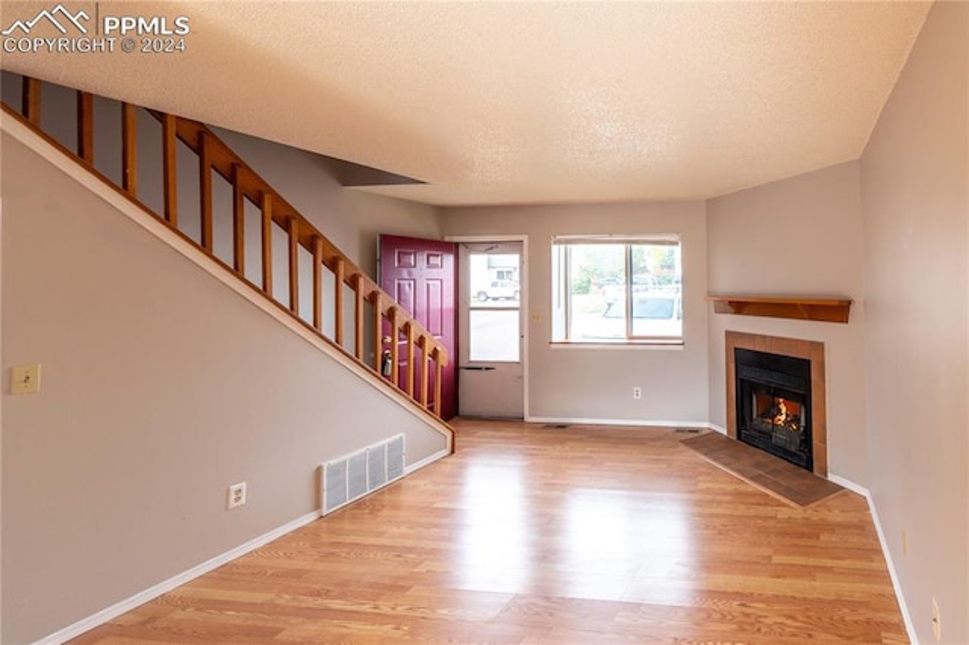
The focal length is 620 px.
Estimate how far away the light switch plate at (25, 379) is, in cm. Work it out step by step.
Edge pixels: (10, 379), (41, 379)
Actual size: about 11.7 cm
Apparent size = 41 - 10 = 31 px
Distance from the camera = focal length * actual size / apparent size = 620 * 11.7 / 31 = 234.0 cm
